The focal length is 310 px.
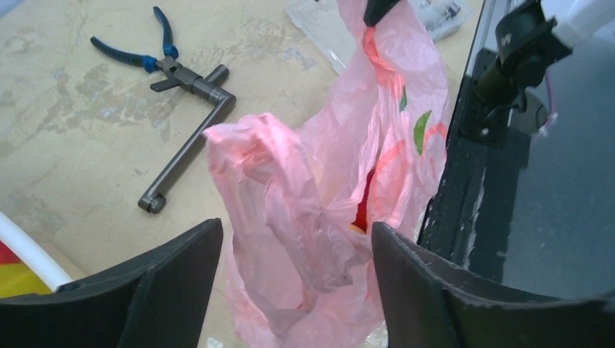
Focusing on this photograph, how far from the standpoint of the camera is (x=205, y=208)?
39.3 cm

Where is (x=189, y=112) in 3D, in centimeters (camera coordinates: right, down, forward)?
(-17.6, -9.3, 44.6)

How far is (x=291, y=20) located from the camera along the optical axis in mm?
541

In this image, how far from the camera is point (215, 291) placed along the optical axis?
35.5 cm

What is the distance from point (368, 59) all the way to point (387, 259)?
21.7cm

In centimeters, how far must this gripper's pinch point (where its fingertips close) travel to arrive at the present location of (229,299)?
24.9

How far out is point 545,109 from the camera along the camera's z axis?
511 mm

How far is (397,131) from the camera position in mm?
273

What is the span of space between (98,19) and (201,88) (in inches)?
9.27

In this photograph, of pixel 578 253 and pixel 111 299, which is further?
pixel 578 253

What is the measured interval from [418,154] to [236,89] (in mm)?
304

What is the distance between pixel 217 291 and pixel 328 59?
1.264 ft

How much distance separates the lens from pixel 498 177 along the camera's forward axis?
0.449 meters

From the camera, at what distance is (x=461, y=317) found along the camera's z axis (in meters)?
0.063

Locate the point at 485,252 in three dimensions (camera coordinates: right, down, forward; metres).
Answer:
(0.225, 0.099, 0.403)

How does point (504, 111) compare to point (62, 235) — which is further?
point (504, 111)

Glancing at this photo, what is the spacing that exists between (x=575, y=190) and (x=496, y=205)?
0.444ft

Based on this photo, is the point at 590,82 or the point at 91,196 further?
the point at 590,82

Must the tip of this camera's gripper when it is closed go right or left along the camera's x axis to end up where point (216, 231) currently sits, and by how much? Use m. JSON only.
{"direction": "left", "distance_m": 0.035}

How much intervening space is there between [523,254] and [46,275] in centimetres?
50.4

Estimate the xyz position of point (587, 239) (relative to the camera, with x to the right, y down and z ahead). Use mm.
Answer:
(379, 87, 425)

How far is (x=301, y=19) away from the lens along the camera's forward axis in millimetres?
544

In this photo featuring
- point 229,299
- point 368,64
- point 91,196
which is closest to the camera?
point 368,64

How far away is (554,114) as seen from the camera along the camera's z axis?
19.93 inches

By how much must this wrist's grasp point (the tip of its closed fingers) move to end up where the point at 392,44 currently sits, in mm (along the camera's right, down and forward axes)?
(81, -144, 133)

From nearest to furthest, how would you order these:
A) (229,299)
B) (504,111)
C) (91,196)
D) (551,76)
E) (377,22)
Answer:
(377,22), (229,299), (91,196), (504,111), (551,76)

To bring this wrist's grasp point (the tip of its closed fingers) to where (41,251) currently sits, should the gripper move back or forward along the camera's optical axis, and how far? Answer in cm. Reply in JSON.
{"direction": "forward", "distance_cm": 8.1}
